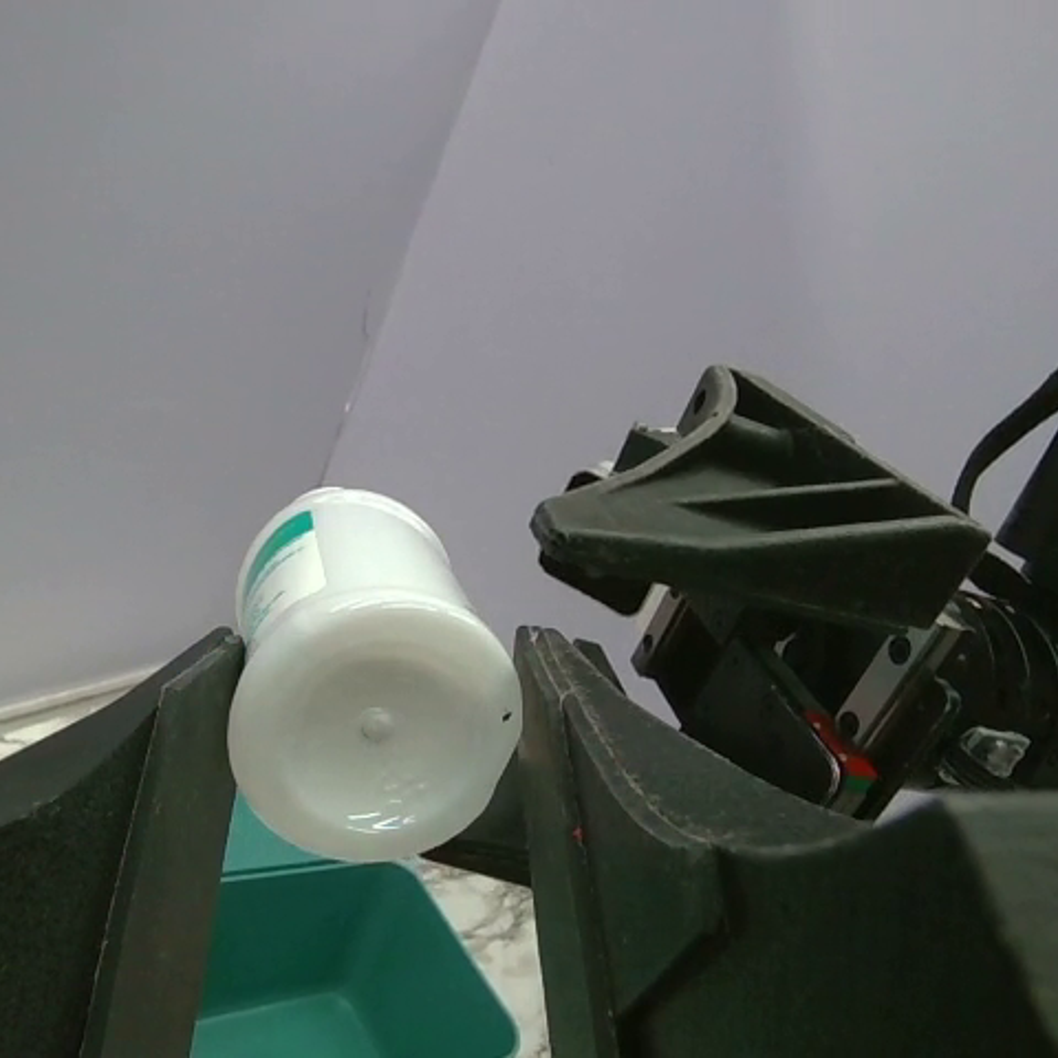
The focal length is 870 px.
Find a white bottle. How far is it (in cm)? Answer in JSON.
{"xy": [378, 704], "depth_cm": 12.6}
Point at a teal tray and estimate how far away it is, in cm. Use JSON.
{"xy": [338, 959], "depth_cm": 62.0}
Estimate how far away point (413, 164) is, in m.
0.876
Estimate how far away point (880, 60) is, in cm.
69.9
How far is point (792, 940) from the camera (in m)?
0.047
